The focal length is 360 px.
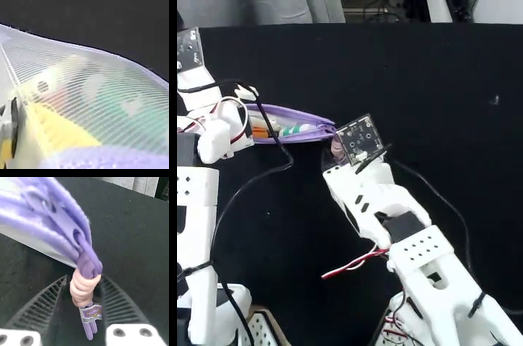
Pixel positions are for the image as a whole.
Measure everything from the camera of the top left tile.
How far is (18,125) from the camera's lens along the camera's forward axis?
12.8cm

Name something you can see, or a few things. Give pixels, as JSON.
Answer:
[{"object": "stationery", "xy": [118, 105]}]

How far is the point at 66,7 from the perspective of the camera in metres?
0.305

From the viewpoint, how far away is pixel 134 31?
12.57 inches

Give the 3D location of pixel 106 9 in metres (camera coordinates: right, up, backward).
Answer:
(0.019, 0.065, -0.315)

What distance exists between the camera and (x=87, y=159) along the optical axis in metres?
0.096

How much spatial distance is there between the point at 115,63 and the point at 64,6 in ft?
0.219

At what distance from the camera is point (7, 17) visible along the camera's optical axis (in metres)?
0.290

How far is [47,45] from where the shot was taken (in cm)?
26.6

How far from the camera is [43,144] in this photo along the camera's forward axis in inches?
4.11

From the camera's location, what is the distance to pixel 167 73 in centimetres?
32.1

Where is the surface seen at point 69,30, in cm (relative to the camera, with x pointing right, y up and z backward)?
(-1.3, 4.6, -30.3)
